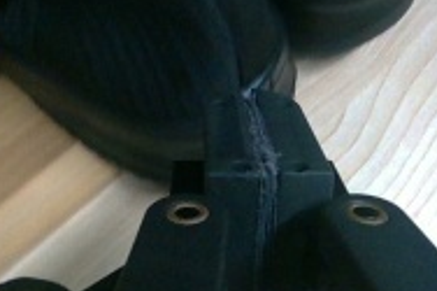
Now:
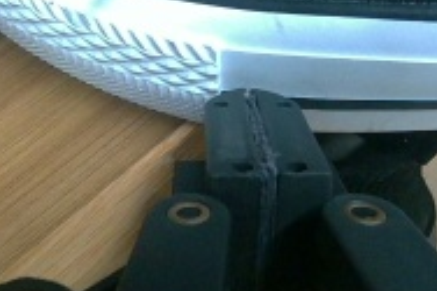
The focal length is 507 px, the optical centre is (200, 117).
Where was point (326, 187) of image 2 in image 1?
on the gripper
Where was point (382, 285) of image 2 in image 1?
on the gripper
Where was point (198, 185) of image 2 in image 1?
on the gripper
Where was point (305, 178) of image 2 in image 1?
on the gripper
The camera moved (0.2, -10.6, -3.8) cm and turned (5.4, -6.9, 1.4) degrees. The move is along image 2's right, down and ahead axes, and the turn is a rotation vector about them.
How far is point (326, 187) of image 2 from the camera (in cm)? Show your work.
Match in image 1: it moves with the camera, so can't triangulate
Depth ≈ 7.6 cm
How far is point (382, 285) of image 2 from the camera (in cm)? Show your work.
Match in image 1: it moves with the camera, so can't triangulate
Depth ≈ 5.8 cm
